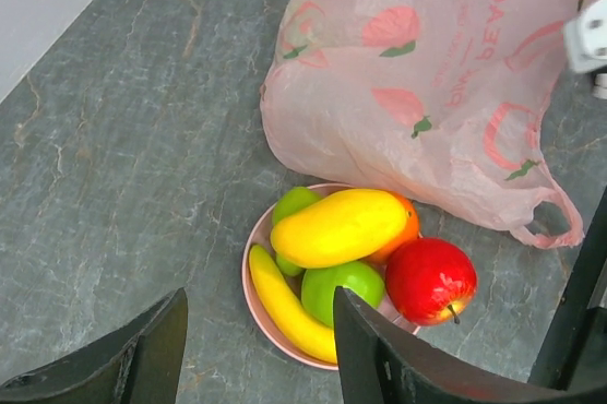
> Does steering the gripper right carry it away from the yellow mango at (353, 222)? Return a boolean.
false
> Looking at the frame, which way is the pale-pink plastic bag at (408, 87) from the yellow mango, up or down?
up
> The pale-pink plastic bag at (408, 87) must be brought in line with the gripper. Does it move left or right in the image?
left
